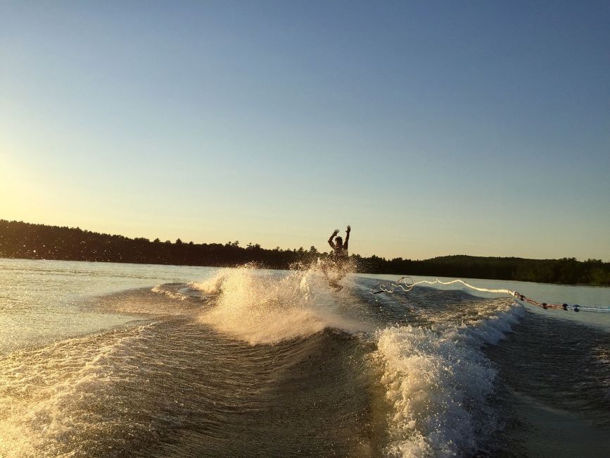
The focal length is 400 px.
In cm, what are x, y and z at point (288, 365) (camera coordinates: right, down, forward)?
(-35, 279, 821)

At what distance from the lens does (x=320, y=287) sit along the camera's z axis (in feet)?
76.3

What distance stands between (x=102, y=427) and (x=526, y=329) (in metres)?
13.5

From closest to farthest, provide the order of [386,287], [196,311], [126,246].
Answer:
[196,311]
[386,287]
[126,246]

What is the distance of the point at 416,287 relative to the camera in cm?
2914

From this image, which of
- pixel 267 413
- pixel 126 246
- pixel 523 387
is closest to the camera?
pixel 267 413

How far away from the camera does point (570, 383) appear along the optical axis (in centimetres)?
731

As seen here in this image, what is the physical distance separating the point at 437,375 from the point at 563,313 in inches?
587

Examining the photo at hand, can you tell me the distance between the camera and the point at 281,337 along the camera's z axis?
10812mm

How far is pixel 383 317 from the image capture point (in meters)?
13.5

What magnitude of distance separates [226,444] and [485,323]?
10.3 metres

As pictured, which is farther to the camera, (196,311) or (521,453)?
(196,311)

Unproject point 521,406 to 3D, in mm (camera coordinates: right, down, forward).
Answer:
(3249, 2653, 5996)

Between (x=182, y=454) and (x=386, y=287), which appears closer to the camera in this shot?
(x=182, y=454)

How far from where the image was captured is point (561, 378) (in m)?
7.66

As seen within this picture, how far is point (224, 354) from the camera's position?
899 cm

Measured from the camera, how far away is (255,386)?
22.6 ft

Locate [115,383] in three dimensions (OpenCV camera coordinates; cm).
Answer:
(-292, 238, 617)

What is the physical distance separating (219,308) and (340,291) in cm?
758

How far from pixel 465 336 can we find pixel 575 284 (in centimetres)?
4211

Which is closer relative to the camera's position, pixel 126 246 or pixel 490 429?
pixel 490 429

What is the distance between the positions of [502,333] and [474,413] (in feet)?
26.2

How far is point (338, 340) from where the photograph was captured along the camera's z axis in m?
9.45
